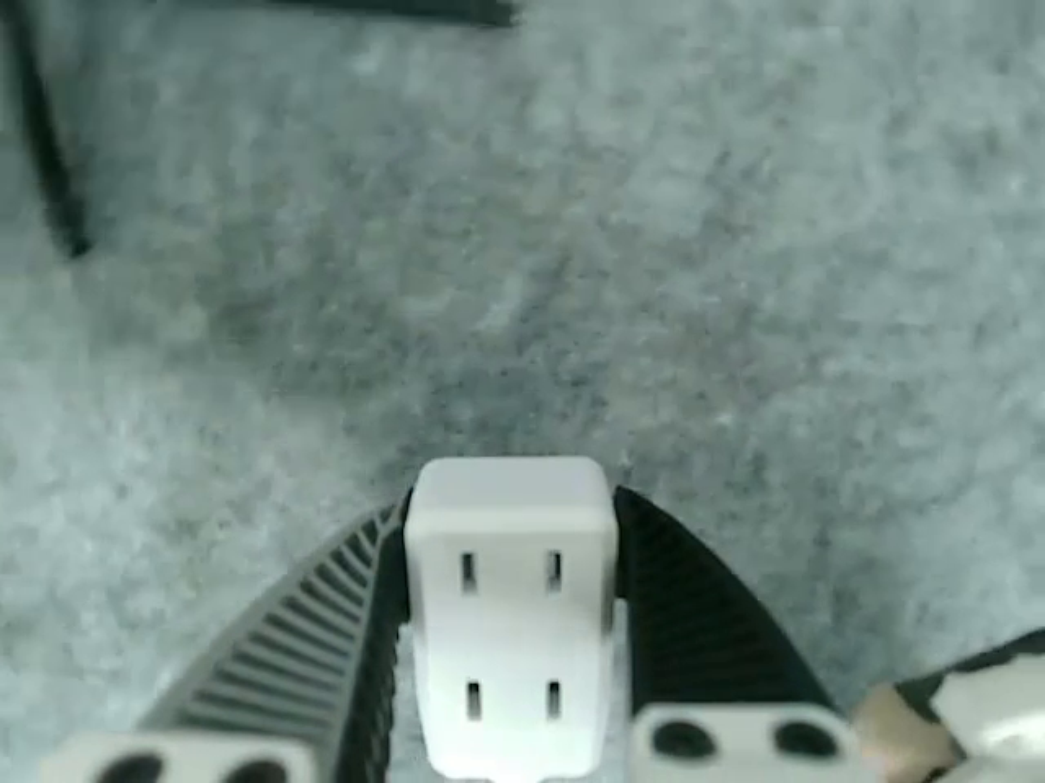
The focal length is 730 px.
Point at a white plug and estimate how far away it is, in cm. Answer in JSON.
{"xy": [510, 534], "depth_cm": 10.4}
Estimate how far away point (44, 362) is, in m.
0.130
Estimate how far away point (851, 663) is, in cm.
16.9
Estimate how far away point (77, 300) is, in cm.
12.6
